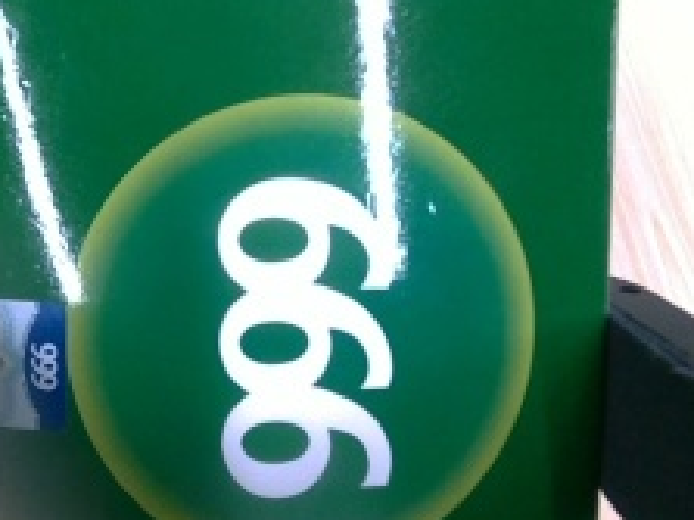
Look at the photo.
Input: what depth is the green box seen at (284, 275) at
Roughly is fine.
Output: about 8 centimetres
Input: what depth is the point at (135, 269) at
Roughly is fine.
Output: about 8 centimetres
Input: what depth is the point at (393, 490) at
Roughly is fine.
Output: about 8 centimetres
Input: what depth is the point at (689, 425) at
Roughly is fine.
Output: about 8 centimetres
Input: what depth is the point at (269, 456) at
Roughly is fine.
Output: about 8 centimetres
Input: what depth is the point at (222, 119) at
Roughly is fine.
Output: about 7 centimetres
